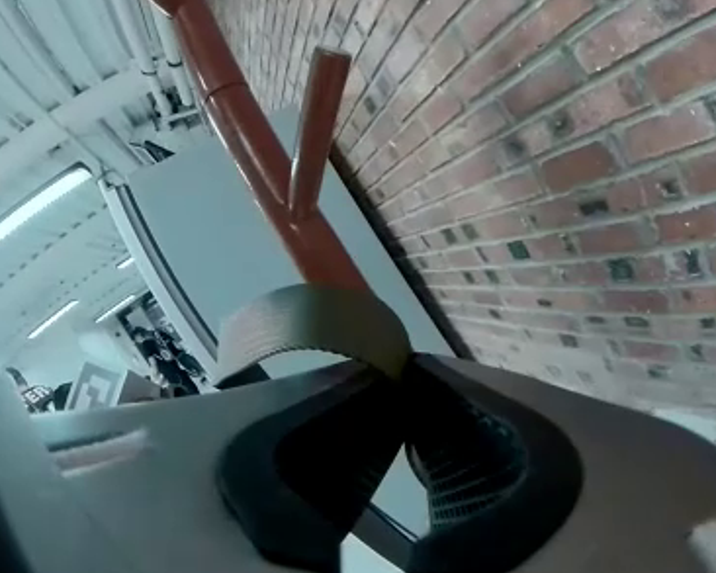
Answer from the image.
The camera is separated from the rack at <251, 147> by 15.8 centimetres.
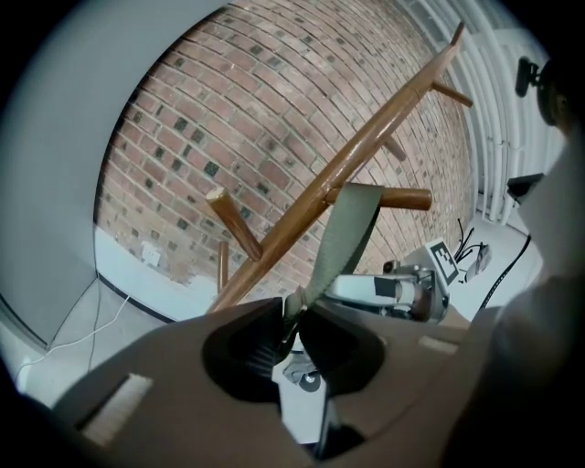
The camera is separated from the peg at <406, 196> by 9.5 centimetres.
